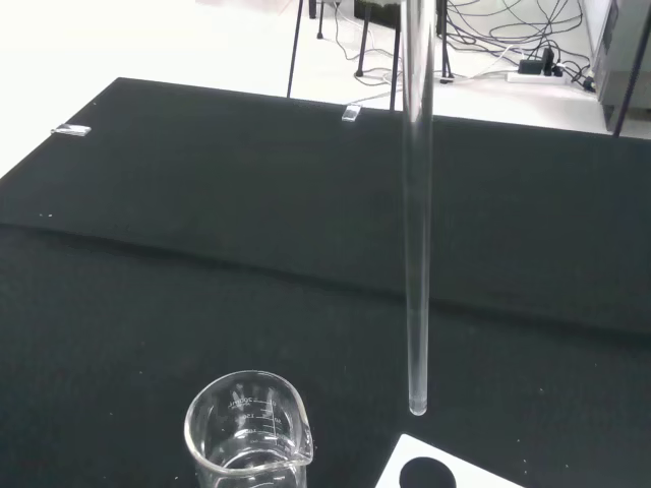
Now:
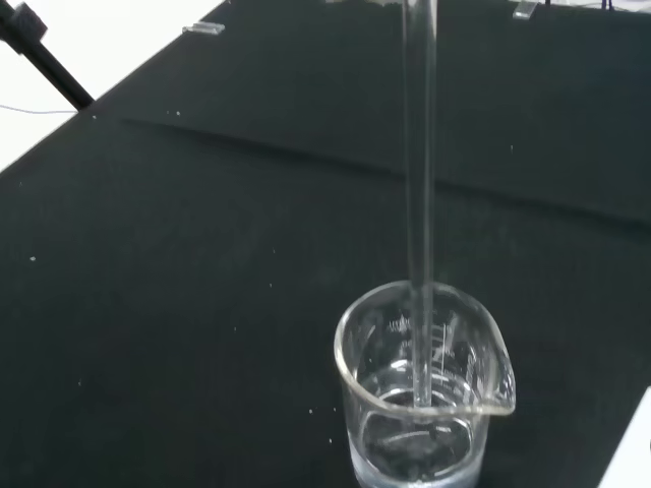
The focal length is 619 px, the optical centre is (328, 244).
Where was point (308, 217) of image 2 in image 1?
[171, 307]
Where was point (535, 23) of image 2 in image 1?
[360, 126]
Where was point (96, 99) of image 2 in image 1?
out of view
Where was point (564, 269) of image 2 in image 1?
[374, 339]
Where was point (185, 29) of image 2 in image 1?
[53, 131]
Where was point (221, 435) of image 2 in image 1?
out of view
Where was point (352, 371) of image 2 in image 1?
[200, 446]
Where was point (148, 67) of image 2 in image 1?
[18, 170]
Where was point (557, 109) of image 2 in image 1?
[374, 203]
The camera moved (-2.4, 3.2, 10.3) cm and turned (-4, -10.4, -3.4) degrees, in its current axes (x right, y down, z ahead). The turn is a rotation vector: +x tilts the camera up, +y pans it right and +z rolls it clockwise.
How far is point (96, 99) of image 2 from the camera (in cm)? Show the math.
Match in image 1: out of view, so can't triangulate
Estimated depth ≈ 60.9 cm
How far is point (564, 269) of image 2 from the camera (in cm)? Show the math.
Match in image 1: (374, 339)
Lens distortion: small
Corrected for the turn = (374, 339) rotated by (4, 10.4, 3.4) degrees = (484, 303)
Disparity in x = 484 - 564 = -80 px
Pixels from centre = 484 - 328 = 156 px
Depth = (focal length * move right - pixels from centre * move ahead) / disparity = (619 * (-2.4) - 156 * 10.3) / (-80) = (-1485.6 - 1606.8) / (-80) = -3092.4 / (-80) = 38.7 cm
